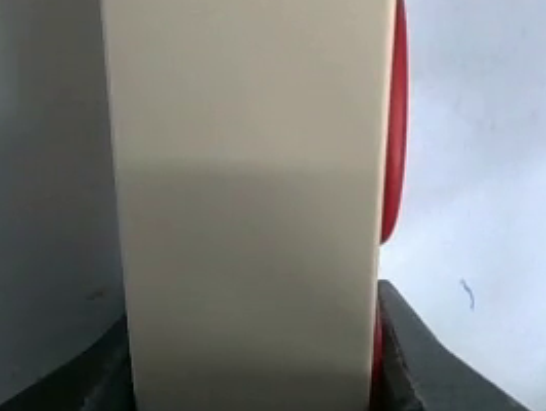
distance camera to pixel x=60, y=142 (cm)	11.5
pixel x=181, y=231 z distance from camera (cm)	8.6
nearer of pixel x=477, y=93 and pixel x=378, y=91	pixel x=378, y=91
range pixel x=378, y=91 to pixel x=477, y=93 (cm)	15.5
